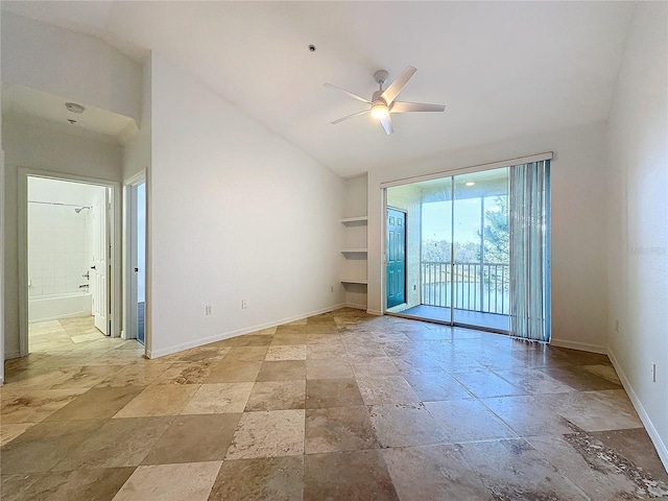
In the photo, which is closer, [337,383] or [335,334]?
[337,383]

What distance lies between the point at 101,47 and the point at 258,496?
13.9 ft

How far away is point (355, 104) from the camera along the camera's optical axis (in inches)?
133

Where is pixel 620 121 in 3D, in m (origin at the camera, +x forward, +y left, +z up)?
(2.53, -2.65, 1.19)

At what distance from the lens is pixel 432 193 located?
5469mm

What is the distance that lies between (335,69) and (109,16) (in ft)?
7.18

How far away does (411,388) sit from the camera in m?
2.32

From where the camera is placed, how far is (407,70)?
7.32 feet

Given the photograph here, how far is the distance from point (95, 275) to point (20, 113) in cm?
227

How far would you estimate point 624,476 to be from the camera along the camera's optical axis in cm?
141

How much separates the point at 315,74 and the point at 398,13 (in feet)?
3.45

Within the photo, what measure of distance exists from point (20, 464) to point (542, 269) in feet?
15.7

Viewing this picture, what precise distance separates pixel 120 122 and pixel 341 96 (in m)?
2.61

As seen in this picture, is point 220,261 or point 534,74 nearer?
point 534,74

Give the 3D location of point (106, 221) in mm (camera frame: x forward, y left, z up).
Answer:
(3826, 3176, 402)

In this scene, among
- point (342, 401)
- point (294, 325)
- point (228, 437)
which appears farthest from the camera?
point (294, 325)

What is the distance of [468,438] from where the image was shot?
170 centimetres

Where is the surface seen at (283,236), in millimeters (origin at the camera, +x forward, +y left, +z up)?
(4430, 820, 228)

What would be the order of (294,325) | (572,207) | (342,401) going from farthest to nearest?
(294,325), (572,207), (342,401)

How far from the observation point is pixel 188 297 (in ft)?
10.7

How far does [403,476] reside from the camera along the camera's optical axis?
1415mm

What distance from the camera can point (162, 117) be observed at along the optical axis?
119 inches

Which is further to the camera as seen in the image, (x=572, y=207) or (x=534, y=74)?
(x=572, y=207)
